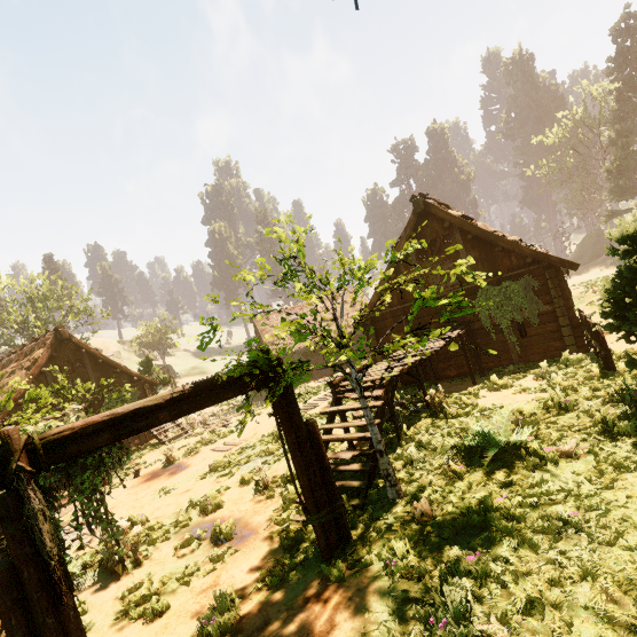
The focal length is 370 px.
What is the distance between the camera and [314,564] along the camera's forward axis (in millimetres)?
5880

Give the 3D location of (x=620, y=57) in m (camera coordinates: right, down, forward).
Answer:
(35.20, -30.20, 43.77)

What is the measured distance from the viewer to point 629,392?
7.05 m

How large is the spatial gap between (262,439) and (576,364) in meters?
11.4

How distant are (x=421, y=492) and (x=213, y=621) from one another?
384 cm

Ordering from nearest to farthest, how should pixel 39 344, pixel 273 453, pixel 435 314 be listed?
pixel 273 453 < pixel 435 314 < pixel 39 344

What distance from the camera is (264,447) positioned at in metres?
13.4

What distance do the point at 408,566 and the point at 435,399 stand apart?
6.09m

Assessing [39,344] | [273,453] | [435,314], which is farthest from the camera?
[39,344]

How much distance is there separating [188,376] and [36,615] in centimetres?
5905

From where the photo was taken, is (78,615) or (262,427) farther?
(262,427)

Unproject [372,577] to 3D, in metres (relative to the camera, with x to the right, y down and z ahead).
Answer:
(0.77, 3.64, 4.94)

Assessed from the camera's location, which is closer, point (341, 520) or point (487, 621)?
point (487, 621)

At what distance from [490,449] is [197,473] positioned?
10.4 m

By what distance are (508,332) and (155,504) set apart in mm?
14189

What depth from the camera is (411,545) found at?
5167mm

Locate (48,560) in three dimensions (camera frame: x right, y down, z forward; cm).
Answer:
(-305, 275, 405)

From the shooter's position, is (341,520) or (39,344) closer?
(341,520)

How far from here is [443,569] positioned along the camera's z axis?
4271 mm

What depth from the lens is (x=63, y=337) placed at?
2055 centimetres

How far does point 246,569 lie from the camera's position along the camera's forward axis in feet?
21.6

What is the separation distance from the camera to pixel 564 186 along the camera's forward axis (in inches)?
2977

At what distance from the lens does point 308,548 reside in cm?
633
